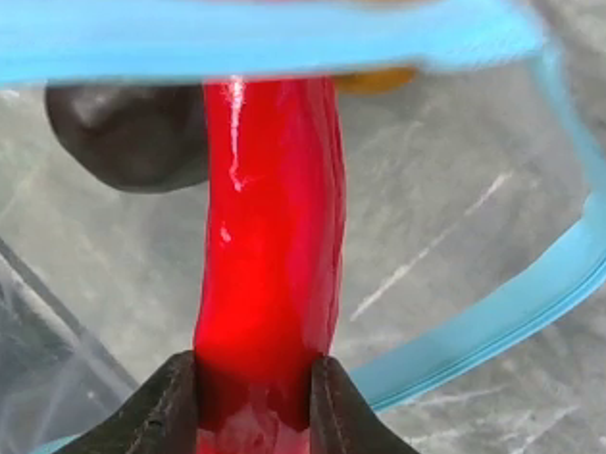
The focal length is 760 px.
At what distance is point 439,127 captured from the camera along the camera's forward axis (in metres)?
0.258

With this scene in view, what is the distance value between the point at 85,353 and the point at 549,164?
22.7 cm

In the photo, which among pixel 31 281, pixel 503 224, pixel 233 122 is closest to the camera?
pixel 233 122

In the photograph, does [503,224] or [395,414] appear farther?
[395,414]

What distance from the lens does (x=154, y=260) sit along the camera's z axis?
322mm

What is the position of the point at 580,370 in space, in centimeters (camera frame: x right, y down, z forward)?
(9.6, 5.0, 26.3)

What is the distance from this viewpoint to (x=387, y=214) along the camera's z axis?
27.4 cm

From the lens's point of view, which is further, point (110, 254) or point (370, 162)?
point (110, 254)

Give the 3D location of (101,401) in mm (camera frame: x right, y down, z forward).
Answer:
(-98, 85, 359)

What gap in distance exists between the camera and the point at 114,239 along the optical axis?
327mm

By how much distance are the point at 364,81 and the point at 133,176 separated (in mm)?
81

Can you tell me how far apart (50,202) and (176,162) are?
0.407 feet

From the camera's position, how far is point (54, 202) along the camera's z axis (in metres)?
0.334

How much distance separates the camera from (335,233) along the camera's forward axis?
133mm

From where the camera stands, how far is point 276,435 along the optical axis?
0.142 meters

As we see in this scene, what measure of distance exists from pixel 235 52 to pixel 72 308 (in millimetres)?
260

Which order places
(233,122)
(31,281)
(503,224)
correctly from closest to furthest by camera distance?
(233,122) < (503,224) < (31,281)

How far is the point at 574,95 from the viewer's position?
238mm

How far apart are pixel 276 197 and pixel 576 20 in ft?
0.492

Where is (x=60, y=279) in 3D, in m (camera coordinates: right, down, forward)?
(-0.113, 0.025, 0.347)

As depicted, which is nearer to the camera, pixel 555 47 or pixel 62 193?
pixel 555 47

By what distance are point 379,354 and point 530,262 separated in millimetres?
68

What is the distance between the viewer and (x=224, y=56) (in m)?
0.118
